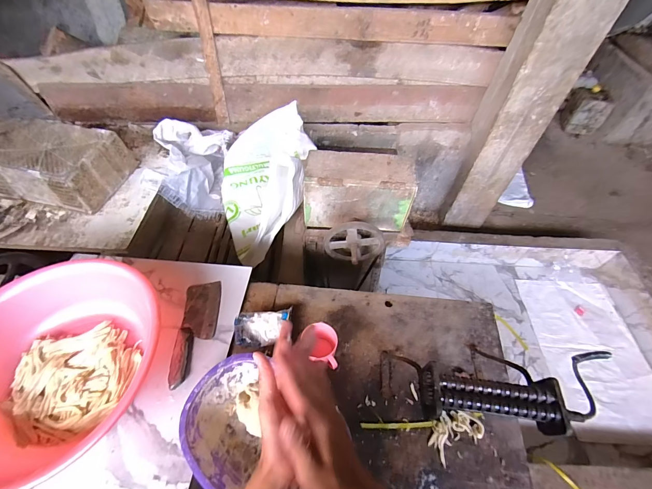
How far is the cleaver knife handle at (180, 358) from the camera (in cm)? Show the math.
Opposite edges: (184, 327), (175, 388)
Actual size ≈ 13.3 cm
Size in the image = √((184 - 175)² + (388 - 327)²) = 62 px
Focal length ≈ 310 px
Depth = focal length · actual size / size in the image = 310 · 13.3 / 62 = 66.5 cm
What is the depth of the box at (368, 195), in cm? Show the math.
Opposite edges: (303, 190), (417, 190)
Actual size ≈ 38.7 cm
Size in the image = 417 - 303 = 114 px
Depth = focal length · actual size / size in the image = 310 · 38.7 / 114 = 105.2 cm
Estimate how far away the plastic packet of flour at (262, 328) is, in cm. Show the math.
Opposite edges: (234, 324), (289, 319)
Actual size ≈ 12.5 cm
Size in the image = √((289 - 234)² + (324 - 319)²) = 55 px
Depth = focal length · actual size / size in the image = 310 · 12.5 / 55 = 70.5 cm
